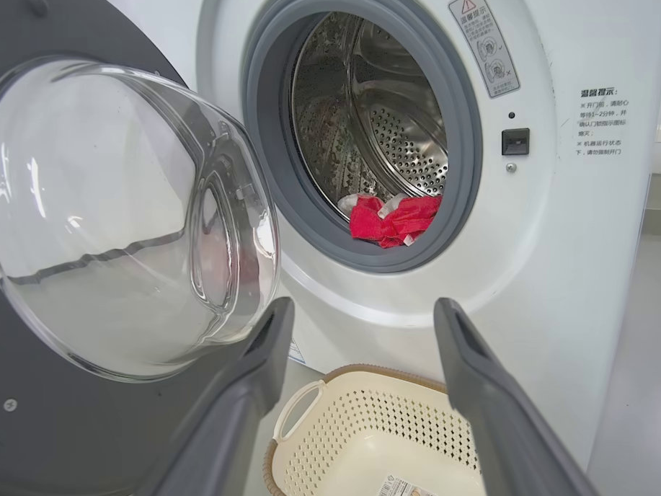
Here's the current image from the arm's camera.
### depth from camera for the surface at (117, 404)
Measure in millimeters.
about 280 mm

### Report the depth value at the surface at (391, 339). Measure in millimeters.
about 519 mm

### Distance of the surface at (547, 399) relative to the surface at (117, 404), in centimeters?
about 44.3 cm

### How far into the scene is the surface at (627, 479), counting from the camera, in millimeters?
about 431 mm

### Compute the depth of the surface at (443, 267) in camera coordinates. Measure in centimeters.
about 42.1 cm

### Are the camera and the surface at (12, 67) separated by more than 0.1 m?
yep

